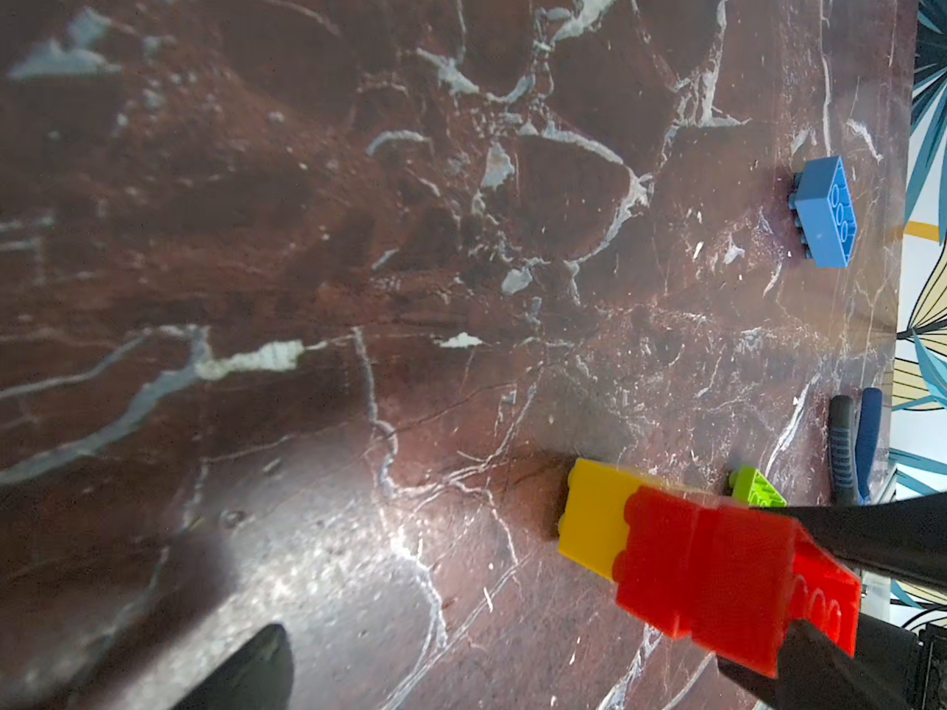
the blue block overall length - 0.07 m
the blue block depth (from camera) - 0.30 m
